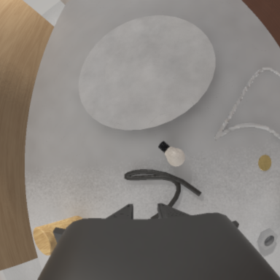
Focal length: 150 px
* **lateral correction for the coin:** right: 16 centimeters
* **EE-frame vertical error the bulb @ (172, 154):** up: 4 centimeters
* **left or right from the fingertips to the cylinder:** left
